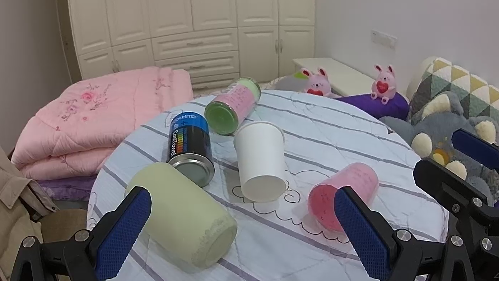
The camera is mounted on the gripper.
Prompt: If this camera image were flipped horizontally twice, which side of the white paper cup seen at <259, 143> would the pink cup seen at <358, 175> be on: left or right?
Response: right

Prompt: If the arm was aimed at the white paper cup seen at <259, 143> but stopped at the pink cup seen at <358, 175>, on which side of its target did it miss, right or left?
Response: right

